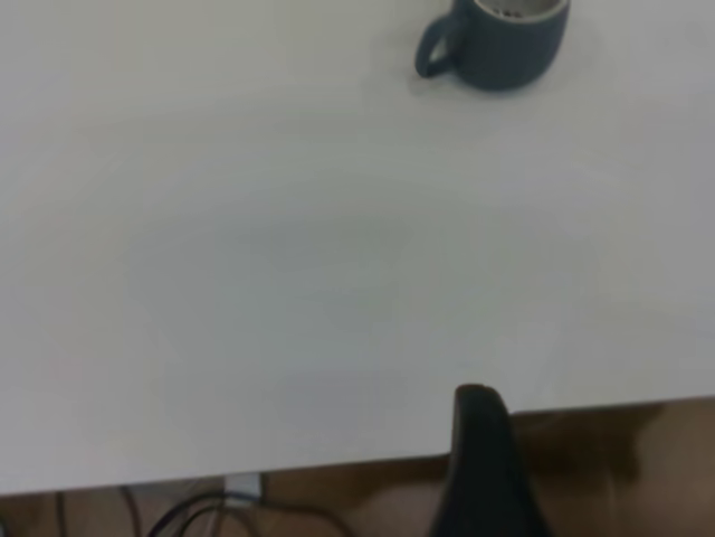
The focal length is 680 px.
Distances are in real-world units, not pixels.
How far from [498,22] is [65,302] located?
0.380 metres

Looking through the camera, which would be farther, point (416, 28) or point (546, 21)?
point (416, 28)

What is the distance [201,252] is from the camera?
529 millimetres

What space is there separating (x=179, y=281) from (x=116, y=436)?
4.72 inches

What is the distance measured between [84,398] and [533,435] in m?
1.013

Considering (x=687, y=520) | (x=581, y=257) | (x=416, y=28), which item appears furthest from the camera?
(x=687, y=520)

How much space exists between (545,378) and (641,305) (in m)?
0.091

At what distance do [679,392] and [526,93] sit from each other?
0.857 ft

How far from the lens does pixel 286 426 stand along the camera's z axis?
1.597 ft

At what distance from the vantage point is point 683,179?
53.7 cm

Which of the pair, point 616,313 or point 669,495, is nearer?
point 616,313

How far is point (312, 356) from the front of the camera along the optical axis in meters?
0.502

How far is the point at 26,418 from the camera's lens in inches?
19.42

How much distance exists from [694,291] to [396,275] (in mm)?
219

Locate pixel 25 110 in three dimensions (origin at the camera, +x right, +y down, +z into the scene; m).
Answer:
(-0.281, -0.138, 0.573)

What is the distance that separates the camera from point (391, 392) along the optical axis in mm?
492

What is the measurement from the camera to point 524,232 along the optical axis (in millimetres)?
527

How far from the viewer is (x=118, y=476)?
18.92 inches

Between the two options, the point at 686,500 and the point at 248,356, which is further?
the point at 686,500

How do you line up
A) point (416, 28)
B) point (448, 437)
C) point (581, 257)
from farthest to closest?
point (416, 28), point (581, 257), point (448, 437)

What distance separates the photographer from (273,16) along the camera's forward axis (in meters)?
0.598

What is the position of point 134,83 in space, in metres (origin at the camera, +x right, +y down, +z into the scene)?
(-0.193, -0.162, 0.579)

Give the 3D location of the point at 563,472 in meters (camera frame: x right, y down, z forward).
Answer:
(0.377, 0.373, 1.310)
